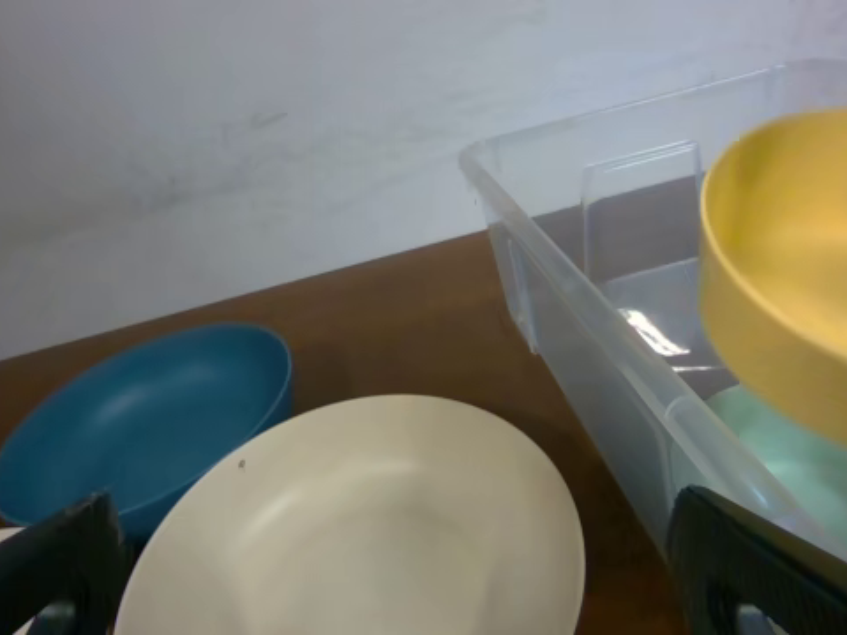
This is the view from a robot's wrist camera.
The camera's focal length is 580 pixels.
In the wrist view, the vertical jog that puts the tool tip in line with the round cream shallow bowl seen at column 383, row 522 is 16.6cm down.
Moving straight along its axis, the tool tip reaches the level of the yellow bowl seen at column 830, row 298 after 11.4cm.
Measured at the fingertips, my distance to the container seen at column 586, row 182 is 39.5cm.
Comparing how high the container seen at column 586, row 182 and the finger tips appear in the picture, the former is higher.
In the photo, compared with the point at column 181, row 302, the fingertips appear lower.
